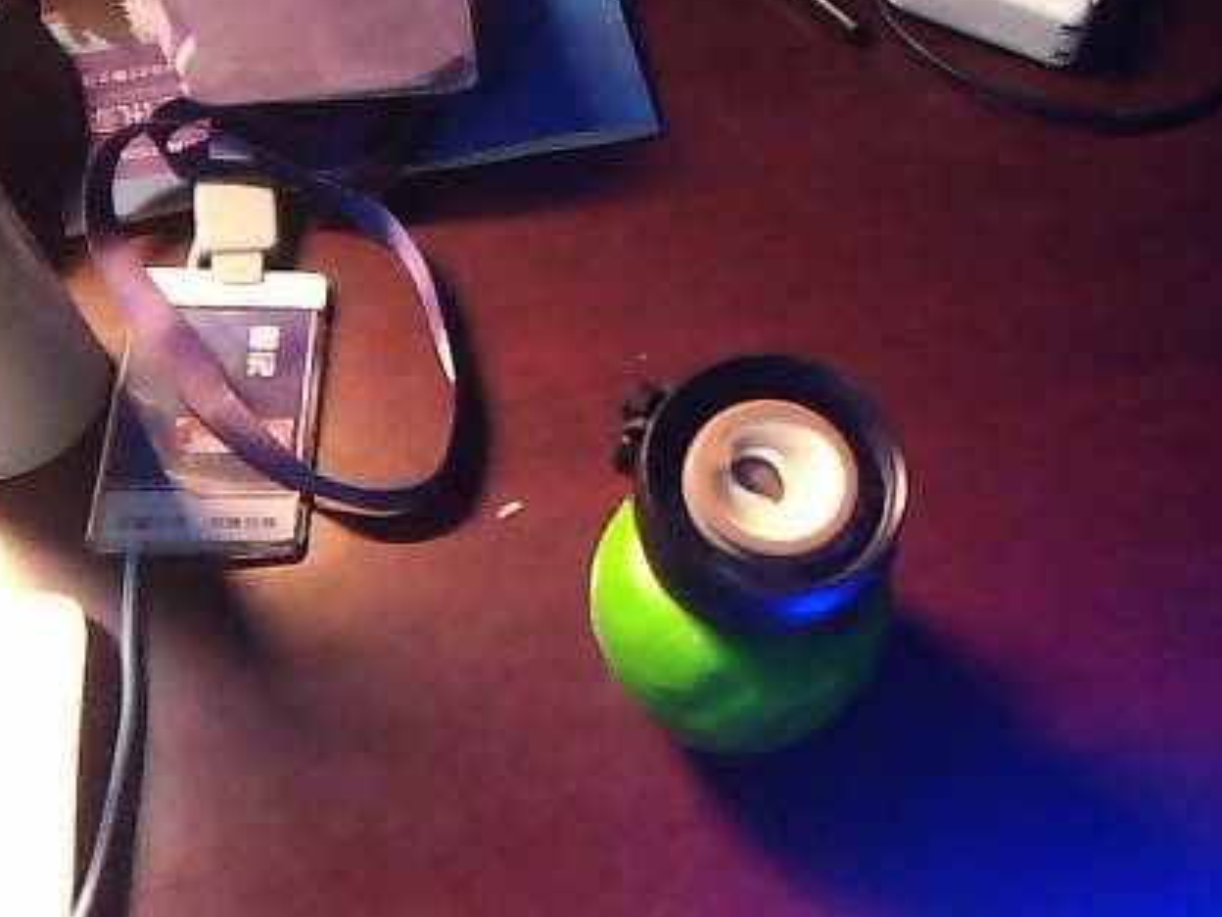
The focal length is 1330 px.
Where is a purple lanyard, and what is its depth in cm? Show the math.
Pixel: (160, 330)
Opposite edges: (186, 403), (375, 201)
Apparent span = √((375 − 186)² + (403 − 201)²) = 277 px
True span ≈ 9.5 cm
Distance = focal length × true span ÷ apparent span = 1330 × 9.5 ÷ 277 = 45.6 cm
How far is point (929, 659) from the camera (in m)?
0.40
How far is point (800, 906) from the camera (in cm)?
36.6
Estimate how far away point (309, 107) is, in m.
0.47
